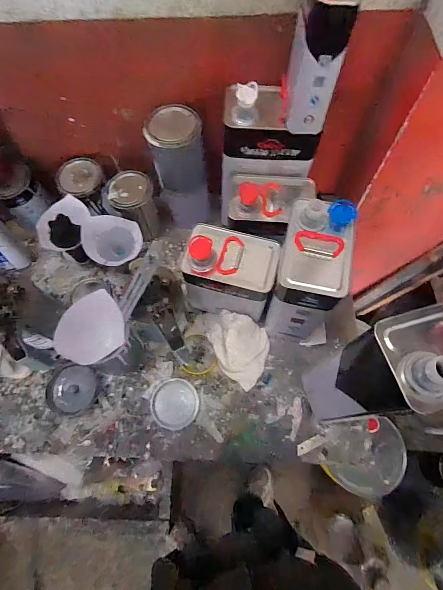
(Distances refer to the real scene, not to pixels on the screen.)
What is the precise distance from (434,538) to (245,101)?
1.26m

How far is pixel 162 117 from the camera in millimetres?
605

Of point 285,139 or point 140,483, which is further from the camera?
point 140,483

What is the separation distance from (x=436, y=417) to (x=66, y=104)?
4.253ft

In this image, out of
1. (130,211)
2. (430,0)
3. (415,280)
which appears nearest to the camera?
(430,0)

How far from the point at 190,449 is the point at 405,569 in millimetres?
1203

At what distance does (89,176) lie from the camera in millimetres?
731

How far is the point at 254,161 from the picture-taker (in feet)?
2.01

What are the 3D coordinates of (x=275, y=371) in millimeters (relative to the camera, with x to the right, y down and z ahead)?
(112, 159, 678)

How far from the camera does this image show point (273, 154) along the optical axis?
599mm

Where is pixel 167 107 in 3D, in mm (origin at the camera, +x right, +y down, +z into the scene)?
(-100, -349, 610)

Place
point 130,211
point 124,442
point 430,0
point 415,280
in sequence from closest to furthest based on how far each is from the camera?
point 430,0
point 124,442
point 130,211
point 415,280

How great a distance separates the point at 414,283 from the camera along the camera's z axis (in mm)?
938

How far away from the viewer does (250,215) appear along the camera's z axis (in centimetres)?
60.9

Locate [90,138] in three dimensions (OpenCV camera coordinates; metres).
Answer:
(-0.288, -0.344, 0.718)

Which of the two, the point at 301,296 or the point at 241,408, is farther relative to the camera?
the point at 241,408

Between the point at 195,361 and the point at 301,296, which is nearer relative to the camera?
the point at 301,296

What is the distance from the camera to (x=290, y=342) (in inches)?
27.16

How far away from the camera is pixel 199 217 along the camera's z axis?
765 millimetres

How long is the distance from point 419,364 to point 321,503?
3.495 feet

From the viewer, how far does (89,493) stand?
2.499ft

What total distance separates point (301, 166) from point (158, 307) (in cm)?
37.3

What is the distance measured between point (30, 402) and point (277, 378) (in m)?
0.50
